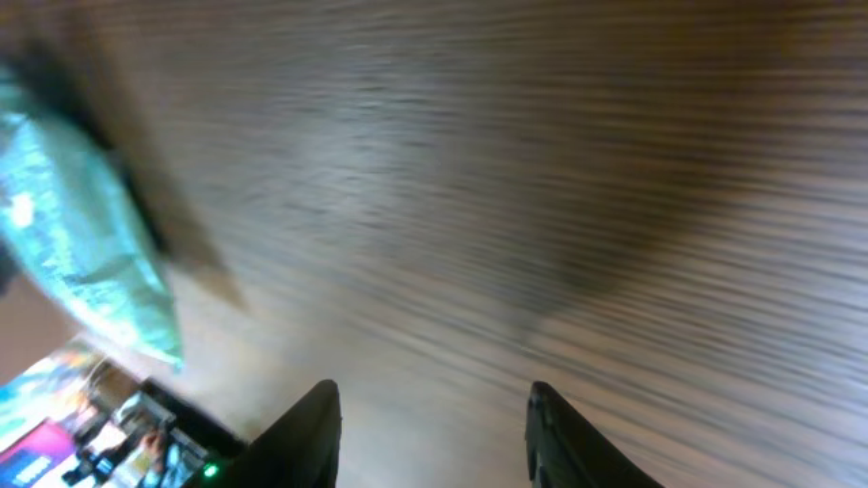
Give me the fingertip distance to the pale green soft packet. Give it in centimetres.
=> My estimate: 15.8 cm.
